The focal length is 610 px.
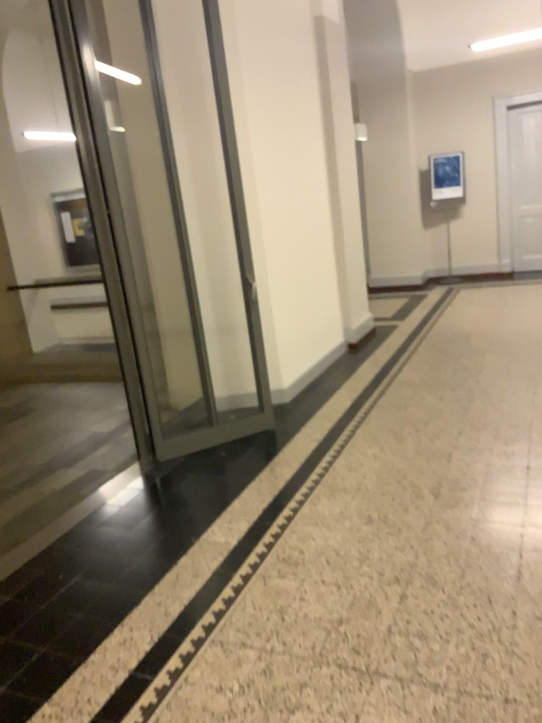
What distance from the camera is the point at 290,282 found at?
4891mm

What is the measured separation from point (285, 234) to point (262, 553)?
9.17 ft

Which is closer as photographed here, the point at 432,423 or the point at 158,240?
the point at 432,423

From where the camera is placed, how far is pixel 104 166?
346cm

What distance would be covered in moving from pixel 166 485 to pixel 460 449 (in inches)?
66.5

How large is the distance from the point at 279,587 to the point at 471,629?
742mm

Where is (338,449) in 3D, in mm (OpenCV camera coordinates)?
(416, 575, 3666)

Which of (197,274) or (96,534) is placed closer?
(96,534)

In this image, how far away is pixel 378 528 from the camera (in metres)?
2.77

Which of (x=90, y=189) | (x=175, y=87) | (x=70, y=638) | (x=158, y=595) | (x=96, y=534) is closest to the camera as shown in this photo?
(x=70, y=638)

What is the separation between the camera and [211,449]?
3926 millimetres

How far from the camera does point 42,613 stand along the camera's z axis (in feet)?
8.09

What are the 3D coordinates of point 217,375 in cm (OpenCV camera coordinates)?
(-39, 16, 448)

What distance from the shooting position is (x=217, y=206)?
436 centimetres

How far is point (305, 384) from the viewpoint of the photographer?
491cm

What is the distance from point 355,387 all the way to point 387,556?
220 centimetres

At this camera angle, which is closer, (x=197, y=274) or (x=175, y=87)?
(x=175, y=87)

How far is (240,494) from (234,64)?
280cm

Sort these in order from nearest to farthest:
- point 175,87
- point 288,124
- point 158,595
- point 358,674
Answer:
point 358,674 < point 158,595 < point 175,87 < point 288,124

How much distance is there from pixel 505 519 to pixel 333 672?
1156 millimetres

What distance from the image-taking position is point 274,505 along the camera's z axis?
310 cm

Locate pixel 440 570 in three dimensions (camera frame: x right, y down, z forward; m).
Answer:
(0.68, 0.86, 2.42)

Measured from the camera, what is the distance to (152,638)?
7.35 ft
